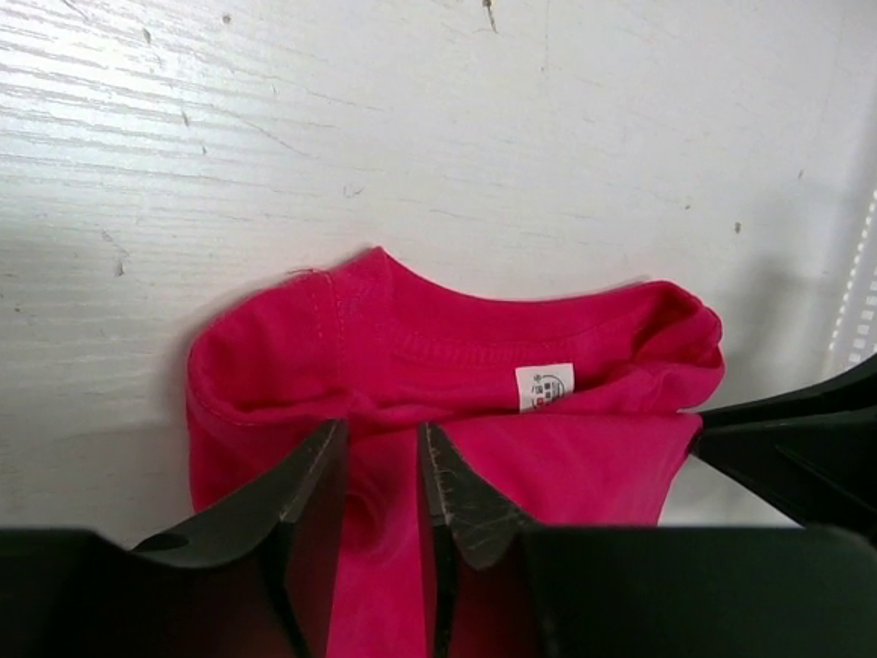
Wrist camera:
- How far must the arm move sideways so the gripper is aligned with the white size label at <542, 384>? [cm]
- 6.1cm right
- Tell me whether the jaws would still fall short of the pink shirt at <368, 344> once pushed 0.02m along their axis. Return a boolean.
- true
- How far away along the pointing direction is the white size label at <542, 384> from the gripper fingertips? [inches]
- about 2.5in
